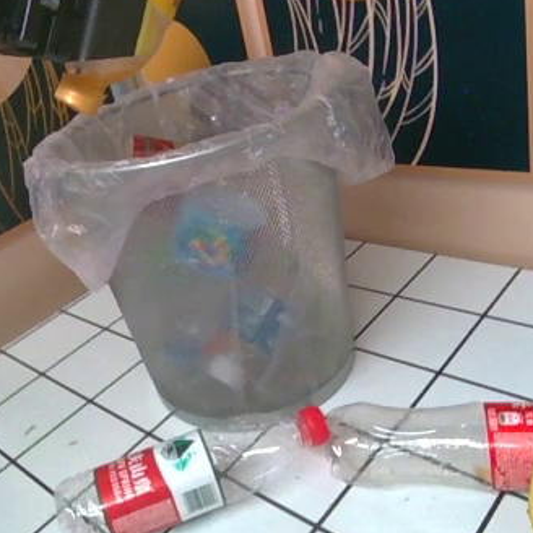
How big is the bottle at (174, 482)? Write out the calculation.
Real span ~ 22.4 cm
Edge pixels: (61, 527), (327, 422)
Apparent span = sqrt((327 - 61)**2 + (527 - 422)**2) = 286 px
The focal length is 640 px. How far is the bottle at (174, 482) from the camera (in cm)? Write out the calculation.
Depth = focal length * real span / apparent span = 640 * 22.4 / 286 = 50.1 cm
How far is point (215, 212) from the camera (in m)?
0.48
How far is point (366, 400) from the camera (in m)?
0.59
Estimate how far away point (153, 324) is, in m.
0.57
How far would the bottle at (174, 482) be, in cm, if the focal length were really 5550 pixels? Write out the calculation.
Depth = focal length * real span / apparent span = 5550 * 22.4 / 286 = 434.7 cm
